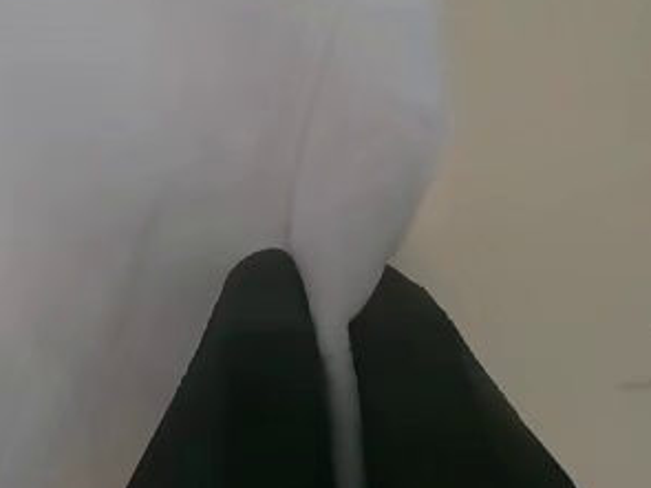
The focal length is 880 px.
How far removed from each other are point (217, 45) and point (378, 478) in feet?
0.173

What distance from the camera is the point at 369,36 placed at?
94mm

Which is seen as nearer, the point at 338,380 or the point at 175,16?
the point at 338,380

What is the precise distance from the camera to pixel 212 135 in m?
0.096

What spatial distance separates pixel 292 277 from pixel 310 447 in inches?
0.76

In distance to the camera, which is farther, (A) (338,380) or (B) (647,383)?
(B) (647,383)

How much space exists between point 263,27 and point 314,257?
2.8cm

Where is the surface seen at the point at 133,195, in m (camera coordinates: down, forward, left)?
(-0.006, 0.098, 0.022)

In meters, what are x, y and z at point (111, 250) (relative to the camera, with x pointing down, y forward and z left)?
(0.001, 0.097, 0.024)

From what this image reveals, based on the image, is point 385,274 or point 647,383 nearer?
point 385,274

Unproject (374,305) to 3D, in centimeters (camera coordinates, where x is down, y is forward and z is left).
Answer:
(0.5, 7.9, -0.4)

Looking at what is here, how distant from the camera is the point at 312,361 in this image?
71 mm

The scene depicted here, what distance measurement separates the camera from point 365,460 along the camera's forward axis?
68 millimetres

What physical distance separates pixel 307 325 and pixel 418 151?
0.027 meters

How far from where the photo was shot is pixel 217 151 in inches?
3.78

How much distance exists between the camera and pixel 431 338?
74mm

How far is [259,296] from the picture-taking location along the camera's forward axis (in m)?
0.076

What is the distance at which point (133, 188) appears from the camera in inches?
3.85

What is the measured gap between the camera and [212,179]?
0.096 m

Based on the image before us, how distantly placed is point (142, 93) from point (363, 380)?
0.152ft
